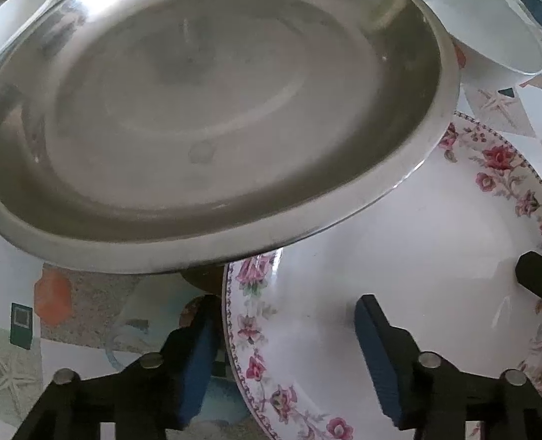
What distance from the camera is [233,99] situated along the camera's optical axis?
131 millimetres

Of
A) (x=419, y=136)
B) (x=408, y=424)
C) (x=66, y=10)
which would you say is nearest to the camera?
(x=408, y=424)

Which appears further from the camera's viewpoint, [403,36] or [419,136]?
[403,36]

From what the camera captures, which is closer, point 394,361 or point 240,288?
point 394,361

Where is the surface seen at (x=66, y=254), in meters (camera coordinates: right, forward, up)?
(-0.052, 0.065, -0.008)

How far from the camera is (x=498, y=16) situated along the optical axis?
0.144 m

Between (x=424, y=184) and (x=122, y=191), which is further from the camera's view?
(x=424, y=184)

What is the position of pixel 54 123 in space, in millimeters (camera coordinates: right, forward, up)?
(-112, 124, 50)

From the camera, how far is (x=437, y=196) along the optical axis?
140mm

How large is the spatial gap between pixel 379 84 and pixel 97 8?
186 mm

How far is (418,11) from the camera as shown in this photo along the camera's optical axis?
0.370ft

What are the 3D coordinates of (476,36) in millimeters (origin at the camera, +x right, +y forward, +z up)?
(149, 158, 137)

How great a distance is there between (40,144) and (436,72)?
0.588ft

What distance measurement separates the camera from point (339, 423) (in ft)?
0.347

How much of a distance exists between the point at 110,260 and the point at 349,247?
0.100 metres

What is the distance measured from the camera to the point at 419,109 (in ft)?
0.299

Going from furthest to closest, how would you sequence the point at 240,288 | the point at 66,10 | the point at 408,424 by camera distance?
the point at 66,10 > the point at 240,288 > the point at 408,424

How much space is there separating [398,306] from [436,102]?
0.088 meters

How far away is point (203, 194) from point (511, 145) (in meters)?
0.155

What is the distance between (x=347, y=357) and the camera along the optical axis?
11.9 cm

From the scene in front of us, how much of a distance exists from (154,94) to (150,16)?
7.6cm

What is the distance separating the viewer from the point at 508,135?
161 mm

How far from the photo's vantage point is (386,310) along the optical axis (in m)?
0.125
